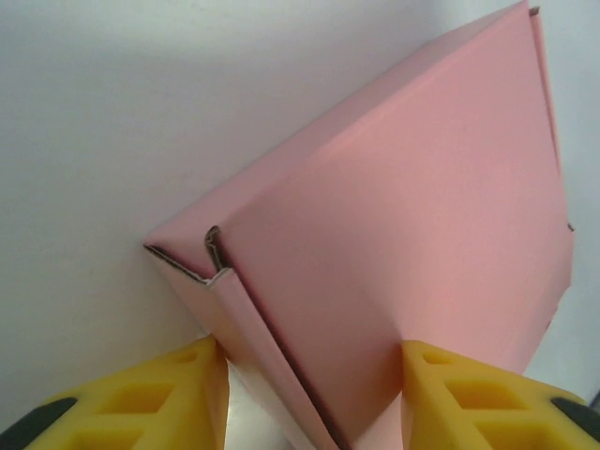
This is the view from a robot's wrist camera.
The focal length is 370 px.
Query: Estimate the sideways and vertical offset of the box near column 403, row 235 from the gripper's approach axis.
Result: 2.4 cm to the right and 3.0 cm up
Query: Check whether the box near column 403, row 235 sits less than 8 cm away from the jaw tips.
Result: yep
